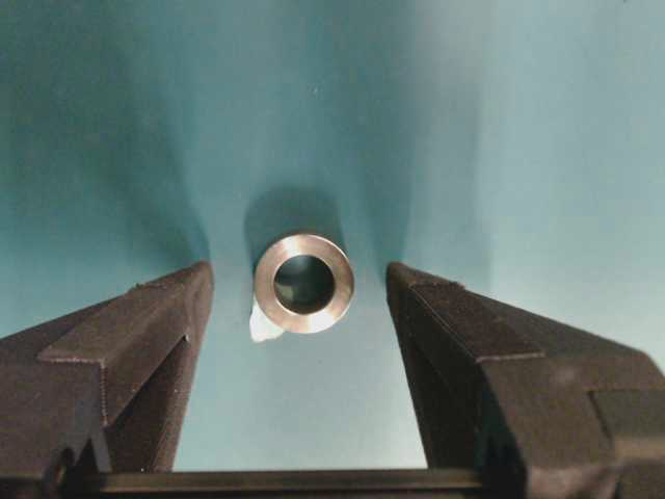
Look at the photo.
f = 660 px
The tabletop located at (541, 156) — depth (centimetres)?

Estimated at 15.9 cm.

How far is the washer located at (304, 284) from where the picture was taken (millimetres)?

I'd estimate 163 mm.

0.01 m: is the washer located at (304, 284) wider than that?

Yes

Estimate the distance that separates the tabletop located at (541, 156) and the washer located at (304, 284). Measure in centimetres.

Approximately 6.5 cm.

